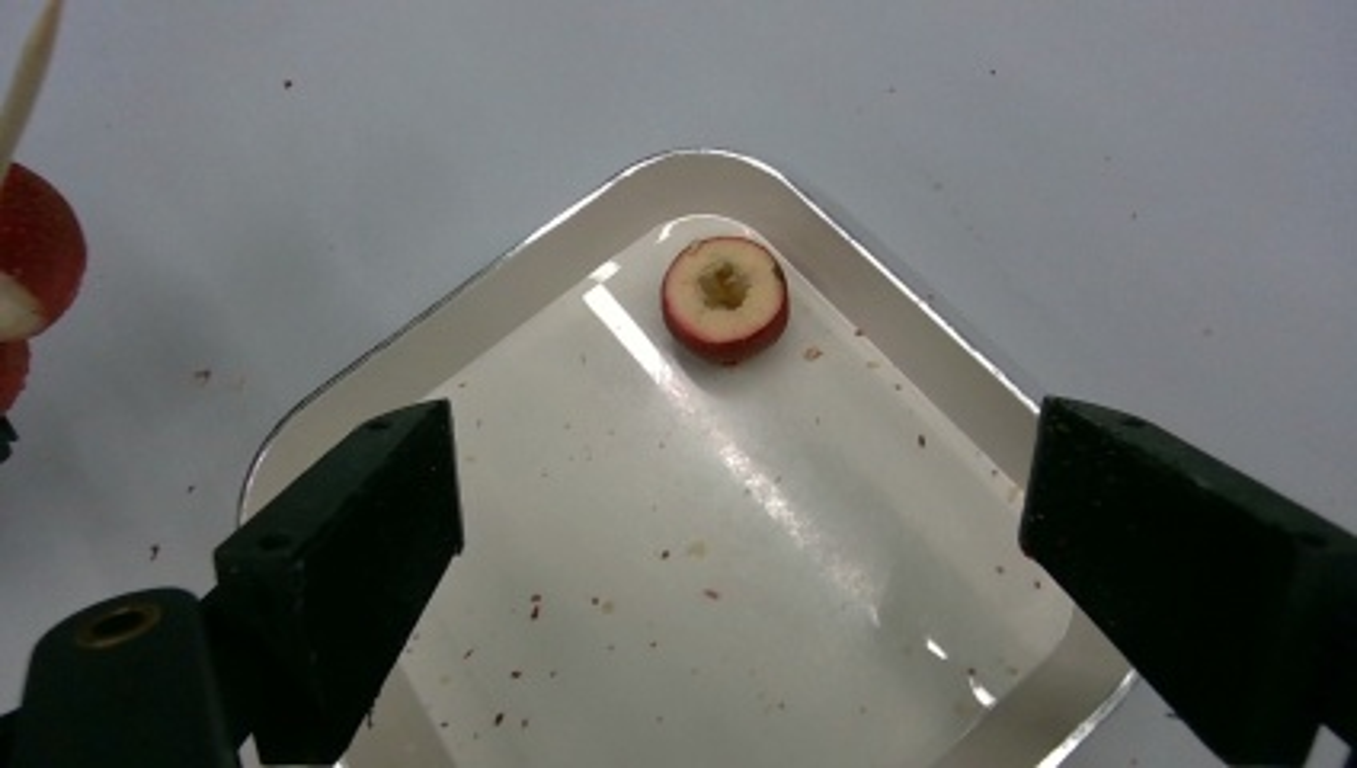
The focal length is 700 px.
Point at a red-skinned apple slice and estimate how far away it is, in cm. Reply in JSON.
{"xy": [721, 292], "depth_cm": 15.9}
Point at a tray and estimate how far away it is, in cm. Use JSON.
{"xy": [740, 593], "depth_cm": 14.9}
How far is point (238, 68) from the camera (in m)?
0.230
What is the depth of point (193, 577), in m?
0.168
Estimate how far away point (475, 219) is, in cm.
19.6
